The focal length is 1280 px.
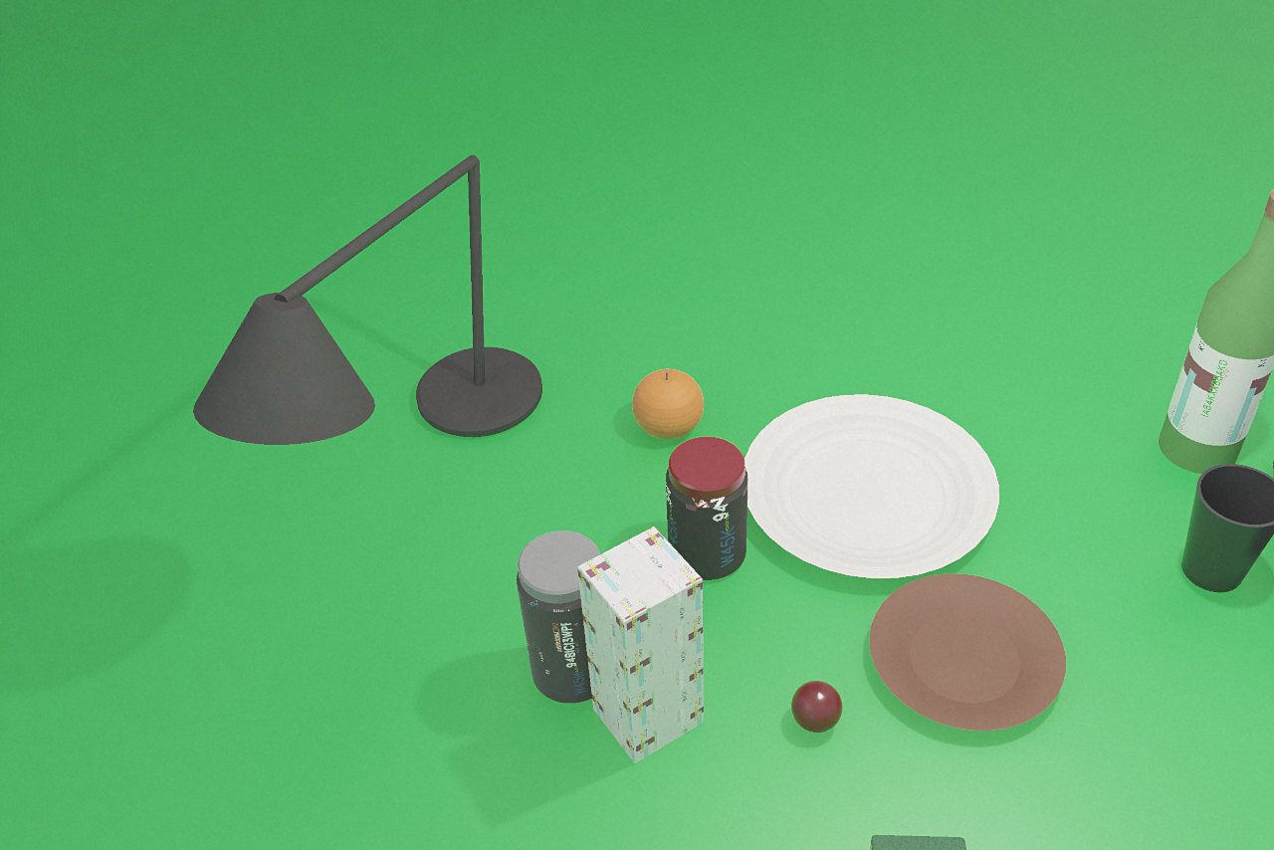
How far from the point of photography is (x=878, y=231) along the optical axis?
1597 millimetres

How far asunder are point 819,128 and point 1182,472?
2.419 ft

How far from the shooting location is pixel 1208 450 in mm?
1254

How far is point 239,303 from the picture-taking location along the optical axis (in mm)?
1545

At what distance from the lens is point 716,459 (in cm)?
114.3

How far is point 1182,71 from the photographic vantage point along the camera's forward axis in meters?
1.851

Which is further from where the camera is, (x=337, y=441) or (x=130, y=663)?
(x=337, y=441)

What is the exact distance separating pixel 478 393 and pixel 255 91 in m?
0.820

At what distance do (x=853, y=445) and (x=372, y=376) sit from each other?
0.537 m

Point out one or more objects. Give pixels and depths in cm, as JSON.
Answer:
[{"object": "ball", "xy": [816, 706], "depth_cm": 105.3}, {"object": "jar", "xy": [708, 506], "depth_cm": 112.8}]

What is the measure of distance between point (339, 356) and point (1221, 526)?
2.489ft

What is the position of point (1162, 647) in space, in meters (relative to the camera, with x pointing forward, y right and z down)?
(1.128, 0.462, 0.196)

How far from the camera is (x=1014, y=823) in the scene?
1.013 metres

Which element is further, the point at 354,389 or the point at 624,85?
the point at 624,85

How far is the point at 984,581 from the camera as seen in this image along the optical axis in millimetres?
1167

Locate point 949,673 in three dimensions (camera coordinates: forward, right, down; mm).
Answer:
(1113, 271, 215)

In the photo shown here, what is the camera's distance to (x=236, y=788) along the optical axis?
3.492 ft

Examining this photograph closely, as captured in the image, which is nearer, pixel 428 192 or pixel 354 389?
pixel 354 389
